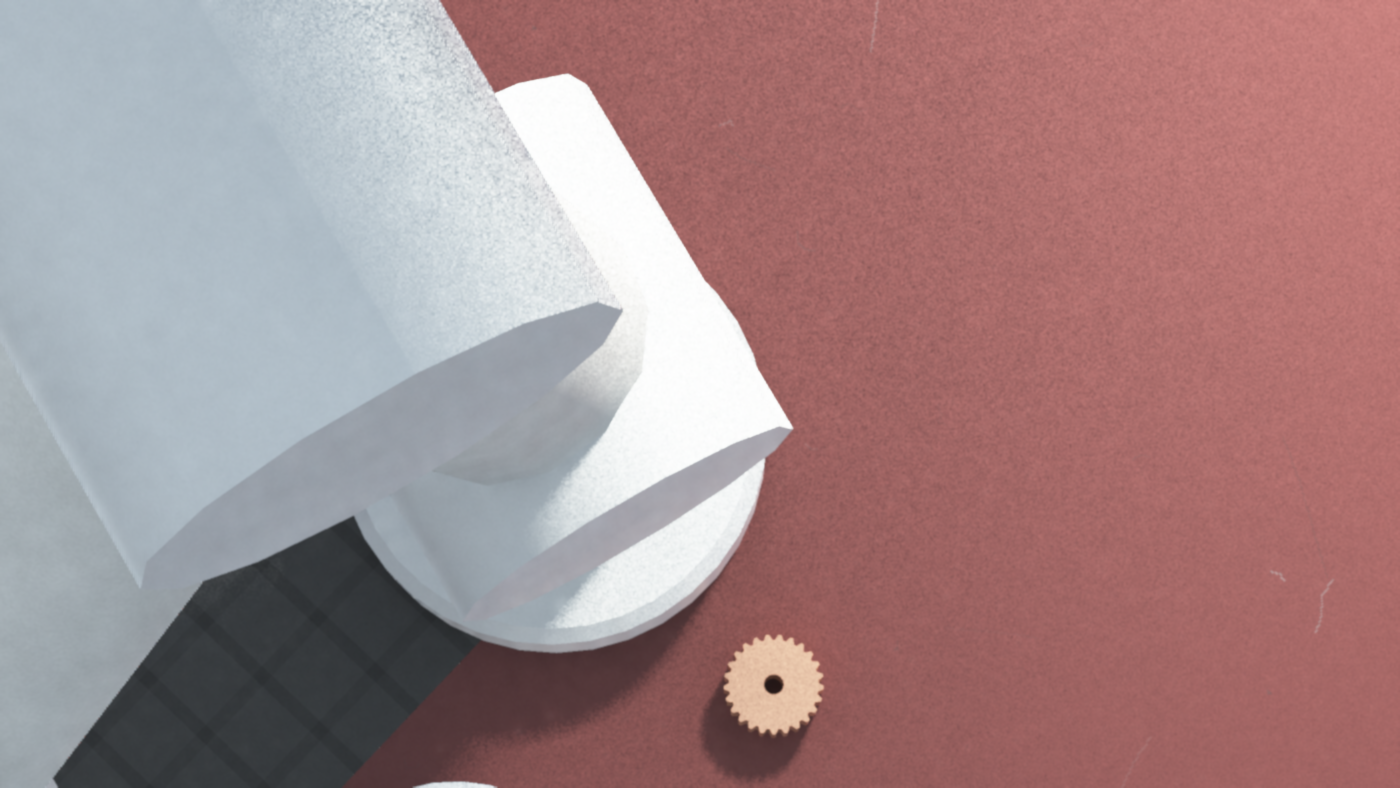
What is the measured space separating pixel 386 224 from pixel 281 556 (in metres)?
0.480

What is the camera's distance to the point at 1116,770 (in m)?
1.012

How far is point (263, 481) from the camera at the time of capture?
0.559m

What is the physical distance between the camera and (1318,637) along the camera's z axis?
1017 millimetres

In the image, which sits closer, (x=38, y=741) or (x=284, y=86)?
(x=284, y=86)

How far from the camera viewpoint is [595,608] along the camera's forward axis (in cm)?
98.5

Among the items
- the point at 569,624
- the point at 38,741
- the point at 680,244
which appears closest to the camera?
the point at 38,741

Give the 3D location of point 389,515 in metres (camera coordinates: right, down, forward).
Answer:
(-0.086, 0.034, 0.989)

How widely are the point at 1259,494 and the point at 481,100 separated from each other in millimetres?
489

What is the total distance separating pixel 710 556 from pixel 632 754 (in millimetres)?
67

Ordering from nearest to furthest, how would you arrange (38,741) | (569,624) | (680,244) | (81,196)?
(81,196), (38,741), (680,244), (569,624)

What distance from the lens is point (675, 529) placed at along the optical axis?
98.8 cm

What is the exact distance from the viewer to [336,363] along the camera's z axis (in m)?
0.547

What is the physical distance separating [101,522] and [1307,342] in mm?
507

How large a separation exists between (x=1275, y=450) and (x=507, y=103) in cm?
29.6

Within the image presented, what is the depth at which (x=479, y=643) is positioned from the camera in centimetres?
101.9

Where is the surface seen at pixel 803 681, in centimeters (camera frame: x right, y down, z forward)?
(2.9, 8.1, 100.1)

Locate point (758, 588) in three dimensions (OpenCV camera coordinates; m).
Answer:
(0.017, 0.056, 1.021)

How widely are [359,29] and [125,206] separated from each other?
0.047m

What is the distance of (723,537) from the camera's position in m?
0.989

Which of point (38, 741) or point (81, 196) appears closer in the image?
point (81, 196)

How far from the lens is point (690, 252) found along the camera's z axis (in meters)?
1.036
